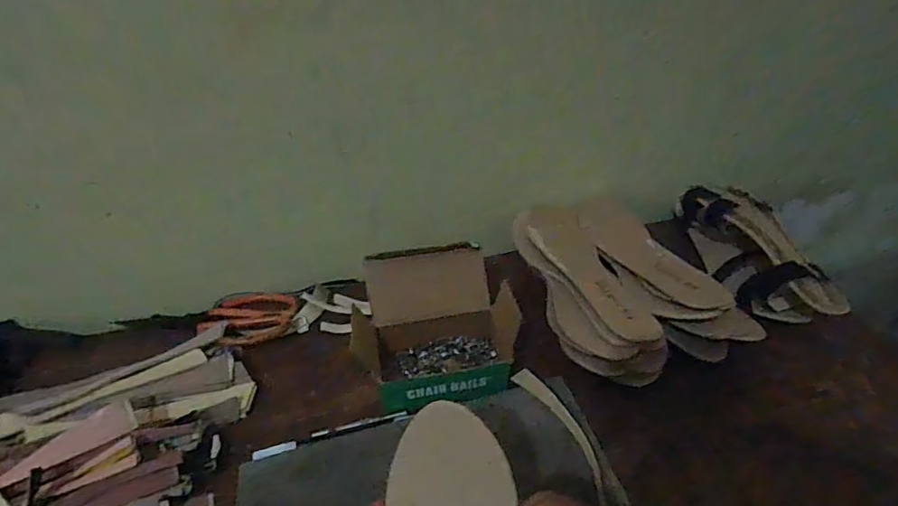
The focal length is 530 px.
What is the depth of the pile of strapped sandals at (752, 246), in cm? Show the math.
Endpoints: (693, 186), (808, 322)
True size: about 19.9 cm
Size in the image = sqrt((808 - 693)^2 + (322 - 186)^2) = 178 px
Distance = focal length * true size / size in the image = 530 * 19.9 / 178 = 59.3 cm
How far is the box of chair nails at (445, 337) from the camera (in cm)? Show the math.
Endpoints: (351, 322), (521, 322)
True size: about 16.3 cm
Size in the image = 521 - 351 = 170 px
Distance = focal length * true size / size in the image = 530 * 16.3 / 170 = 50.8 cm
